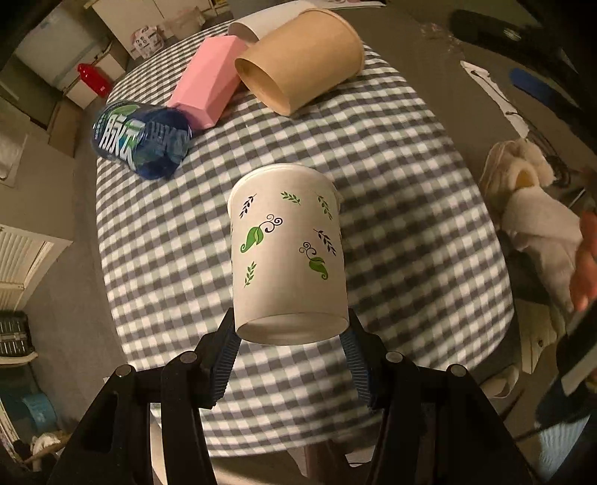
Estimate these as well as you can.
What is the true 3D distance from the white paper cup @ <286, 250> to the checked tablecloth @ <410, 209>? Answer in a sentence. The checked tablecloth @ <410, 209> lies at a distance from the white paper cup @ <286, 250> of about 12.8 centimeters.
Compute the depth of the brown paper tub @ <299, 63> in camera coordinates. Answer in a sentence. The depth at the brown paper tub @ <299, 63> is 12.5 centimeters.
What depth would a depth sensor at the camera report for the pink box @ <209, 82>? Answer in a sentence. The depth at the pink box @ <209, 82> is 15.0 centimeters.
